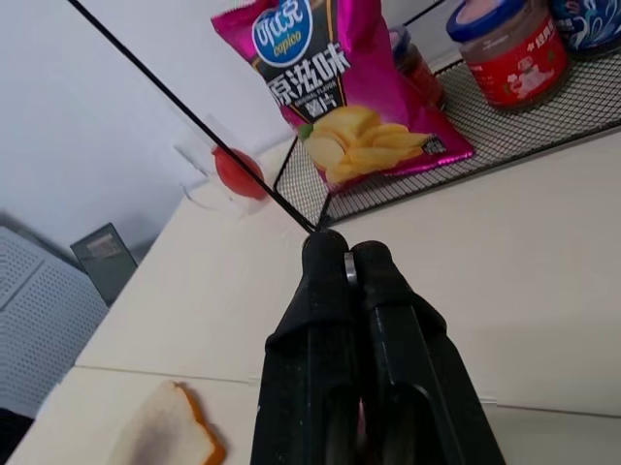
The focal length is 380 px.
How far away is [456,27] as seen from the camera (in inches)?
10.69

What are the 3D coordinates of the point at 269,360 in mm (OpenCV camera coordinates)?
(-7, 22, 65)

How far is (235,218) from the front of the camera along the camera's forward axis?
0.554m

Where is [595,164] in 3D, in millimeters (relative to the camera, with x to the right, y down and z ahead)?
(171, -41, 224)

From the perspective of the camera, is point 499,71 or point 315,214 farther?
point 315,214

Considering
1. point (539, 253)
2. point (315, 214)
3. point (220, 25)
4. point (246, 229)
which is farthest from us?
point (246, 229)

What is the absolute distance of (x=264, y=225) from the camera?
0.473 meters

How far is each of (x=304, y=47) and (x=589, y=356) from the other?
0.250 m

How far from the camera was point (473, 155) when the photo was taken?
0.295 metres

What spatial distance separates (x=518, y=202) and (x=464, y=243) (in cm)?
4.2

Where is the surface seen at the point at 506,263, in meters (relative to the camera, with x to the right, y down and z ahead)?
(0.116, 0.018, 0.222)

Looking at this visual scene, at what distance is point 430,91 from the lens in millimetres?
352

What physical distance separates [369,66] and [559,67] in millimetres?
137

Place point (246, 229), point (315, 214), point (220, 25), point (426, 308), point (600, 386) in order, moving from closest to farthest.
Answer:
point (426, 308) < point (600, 386) < point (220, 25) < point (315, 214) < point (246, 229)

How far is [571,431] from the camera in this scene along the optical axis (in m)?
0.154

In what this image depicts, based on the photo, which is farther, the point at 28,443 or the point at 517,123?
the point at 28,443

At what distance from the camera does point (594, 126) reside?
0.236m

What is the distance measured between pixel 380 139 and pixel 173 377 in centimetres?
31.0

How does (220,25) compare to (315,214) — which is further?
(315,214)

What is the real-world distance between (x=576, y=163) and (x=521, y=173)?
32mm

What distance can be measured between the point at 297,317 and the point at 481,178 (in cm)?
25.2

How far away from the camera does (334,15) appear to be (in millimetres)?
254

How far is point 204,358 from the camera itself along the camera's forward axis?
0.371 metres
